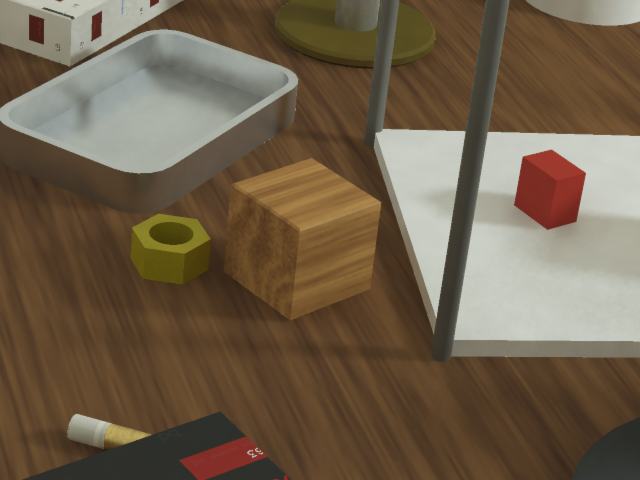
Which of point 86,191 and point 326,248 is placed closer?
point 326,248

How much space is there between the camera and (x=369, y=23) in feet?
3.447

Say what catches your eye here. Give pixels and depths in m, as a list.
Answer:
- cube (301, 237): 0.767 m
- tray (147, 120): 0.936 m

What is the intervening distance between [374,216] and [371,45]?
262 mm

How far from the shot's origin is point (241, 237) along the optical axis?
0.799 meters

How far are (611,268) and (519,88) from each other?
21.1 cm

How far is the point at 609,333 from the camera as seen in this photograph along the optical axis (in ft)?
2.591

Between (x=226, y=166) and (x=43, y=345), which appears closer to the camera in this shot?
(x=43, y=345)

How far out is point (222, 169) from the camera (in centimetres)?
90.3

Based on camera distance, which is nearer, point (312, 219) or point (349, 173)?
point (312, 219)

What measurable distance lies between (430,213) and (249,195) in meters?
0.119

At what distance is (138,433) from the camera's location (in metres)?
0.691

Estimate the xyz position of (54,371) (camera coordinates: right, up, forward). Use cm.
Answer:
(-11.2, -5.5, 73.9)

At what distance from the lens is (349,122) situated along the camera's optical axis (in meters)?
0.964

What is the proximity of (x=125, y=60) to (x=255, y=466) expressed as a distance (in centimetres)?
45.0

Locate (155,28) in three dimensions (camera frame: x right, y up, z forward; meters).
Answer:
(-0.098, 0.126, 1.045)

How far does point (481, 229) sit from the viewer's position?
0.859 m

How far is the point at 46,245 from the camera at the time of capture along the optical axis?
824 millimetres
